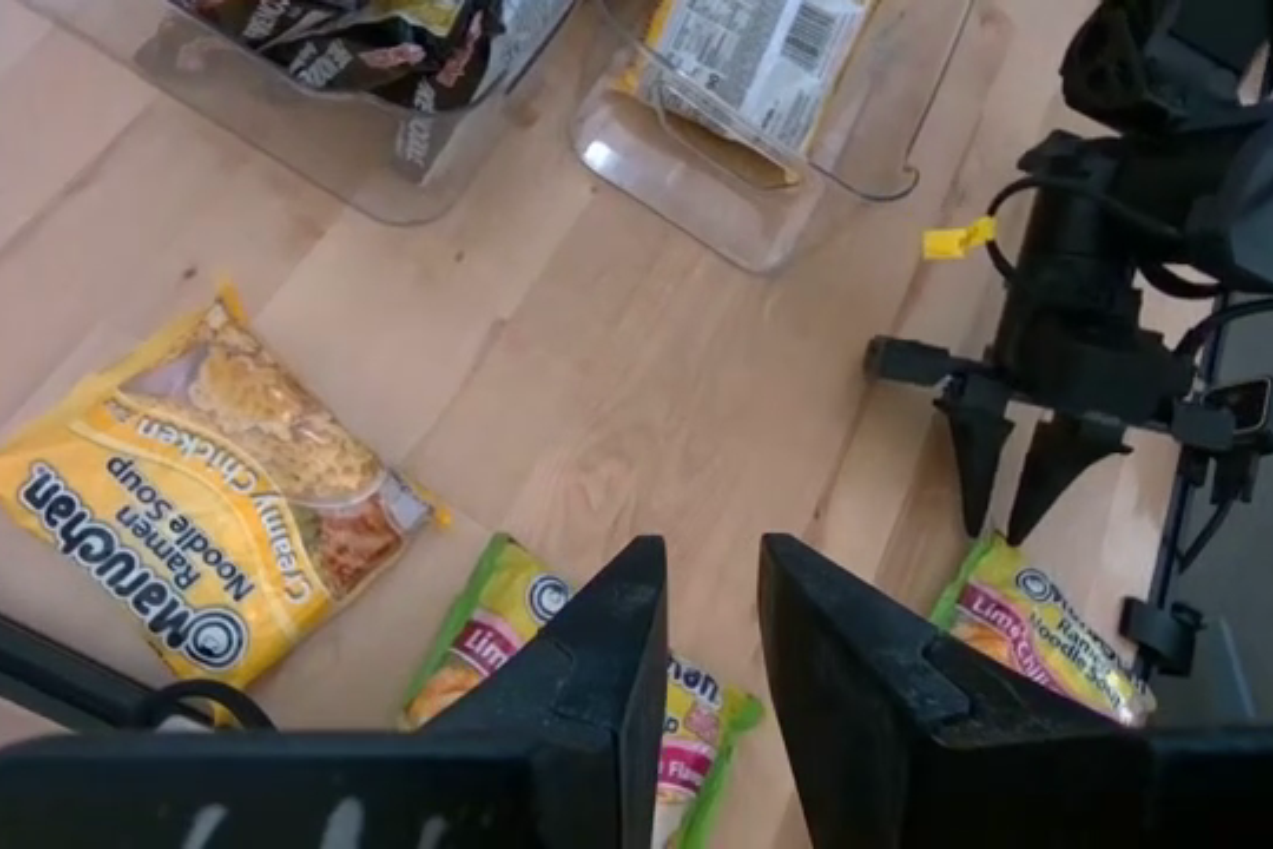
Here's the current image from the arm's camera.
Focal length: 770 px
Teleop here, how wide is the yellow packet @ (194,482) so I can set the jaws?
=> Approx. 129 mm.
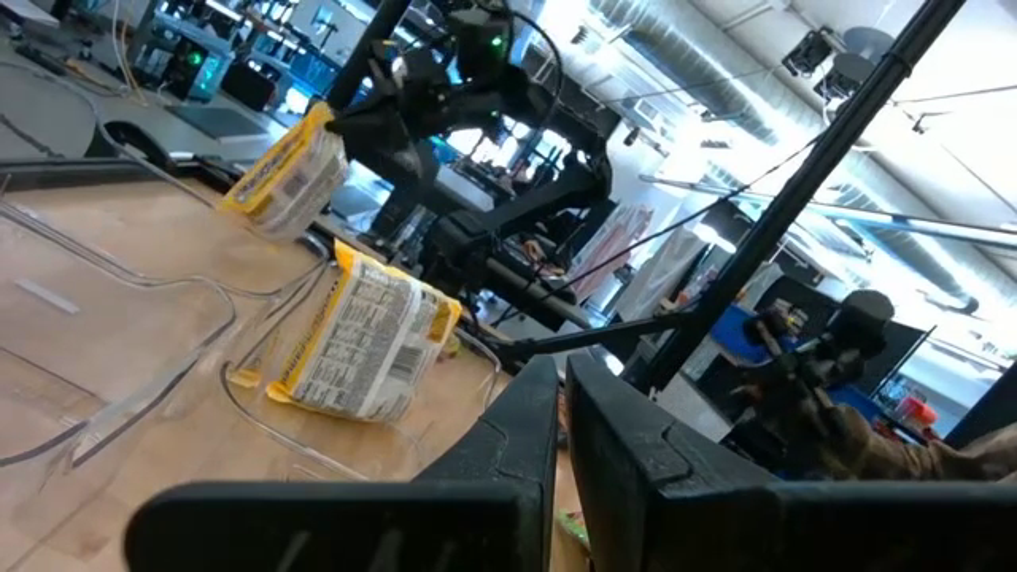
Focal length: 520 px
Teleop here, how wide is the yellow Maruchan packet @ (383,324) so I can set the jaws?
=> Approx. 91 mm.
